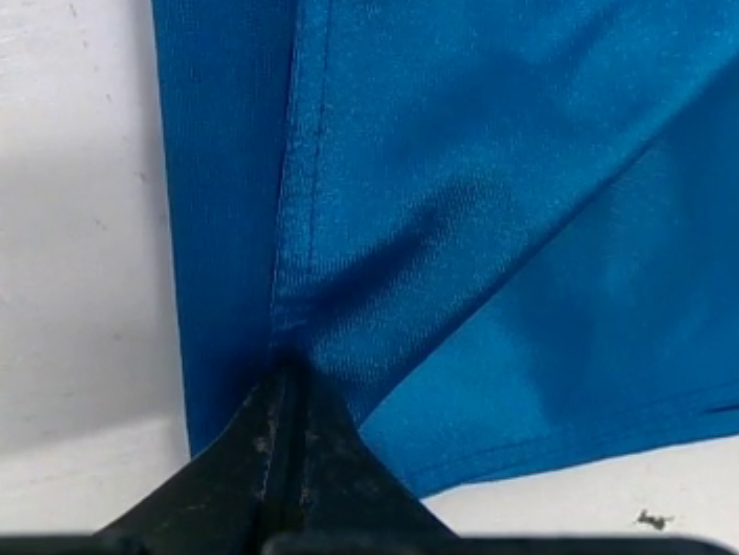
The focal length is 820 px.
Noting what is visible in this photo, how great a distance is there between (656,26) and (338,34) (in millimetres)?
58

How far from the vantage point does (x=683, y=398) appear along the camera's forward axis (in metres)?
0.200

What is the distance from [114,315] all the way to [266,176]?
36mm

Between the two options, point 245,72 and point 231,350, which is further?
point 231,350

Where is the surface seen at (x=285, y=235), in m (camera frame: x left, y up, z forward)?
(0.015, 0.007, 0.141)

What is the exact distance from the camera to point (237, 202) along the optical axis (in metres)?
0.135

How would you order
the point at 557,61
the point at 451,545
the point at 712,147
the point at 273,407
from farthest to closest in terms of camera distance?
the point at 712,147 > the point at 557,61 > the point at 273,407 > the point at 451,545

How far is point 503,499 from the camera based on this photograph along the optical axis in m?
0.198

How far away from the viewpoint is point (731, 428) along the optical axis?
21.1cm

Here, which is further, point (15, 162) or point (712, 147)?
point (712, 147)

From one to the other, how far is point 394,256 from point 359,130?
0.025m

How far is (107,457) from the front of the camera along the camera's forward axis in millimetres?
155

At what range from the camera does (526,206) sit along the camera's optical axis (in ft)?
0.508

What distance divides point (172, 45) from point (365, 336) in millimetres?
64

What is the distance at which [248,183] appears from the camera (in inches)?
5.29

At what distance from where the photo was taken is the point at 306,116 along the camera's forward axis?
0.435 ft

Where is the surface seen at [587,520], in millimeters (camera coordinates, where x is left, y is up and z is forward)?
(-56, -63, 213)

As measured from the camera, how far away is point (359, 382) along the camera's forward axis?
0.162m

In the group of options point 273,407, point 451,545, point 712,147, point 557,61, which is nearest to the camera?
point 451,545

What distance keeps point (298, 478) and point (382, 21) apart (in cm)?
7.3

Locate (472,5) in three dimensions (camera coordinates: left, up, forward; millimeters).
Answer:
(-16, 44, 133)

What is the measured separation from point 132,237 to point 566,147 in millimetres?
79

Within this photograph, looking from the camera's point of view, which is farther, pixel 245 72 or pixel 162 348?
pixel 162 348
